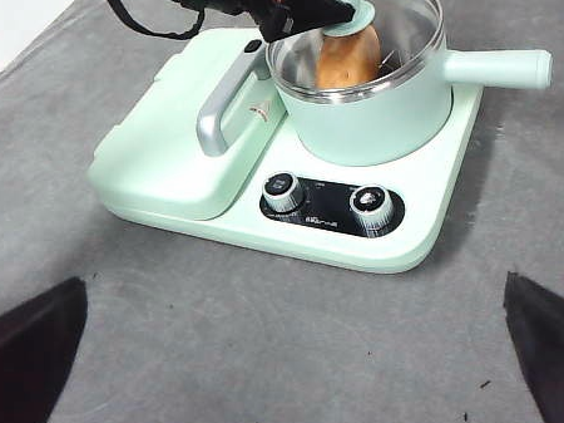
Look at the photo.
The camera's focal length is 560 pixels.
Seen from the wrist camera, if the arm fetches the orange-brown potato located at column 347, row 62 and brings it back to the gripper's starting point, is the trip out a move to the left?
no
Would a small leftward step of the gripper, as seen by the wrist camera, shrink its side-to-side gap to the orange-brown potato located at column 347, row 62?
no
